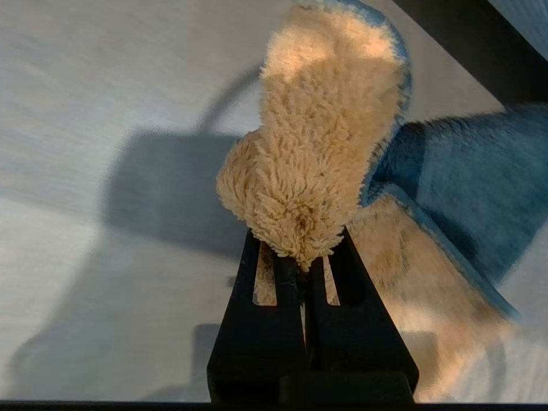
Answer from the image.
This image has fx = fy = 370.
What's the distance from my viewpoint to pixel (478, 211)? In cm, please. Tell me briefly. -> Pixel (478, 211) lies at roughly 17.4 centimetres from the camera.
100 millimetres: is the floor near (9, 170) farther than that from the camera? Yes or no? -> Yes
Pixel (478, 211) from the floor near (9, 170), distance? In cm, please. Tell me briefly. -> The distance of pixel (478, 211) from the floor near (9, 170) is about 23.9 centimetres.
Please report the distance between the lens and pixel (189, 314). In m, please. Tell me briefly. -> Pixel (189, 314) appears at a camera distance of 0.189 metres.
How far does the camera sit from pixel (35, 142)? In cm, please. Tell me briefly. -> The camera is separated from pixel (35, 142) by 19.5 centimetres.
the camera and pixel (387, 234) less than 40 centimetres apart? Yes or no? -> Yes
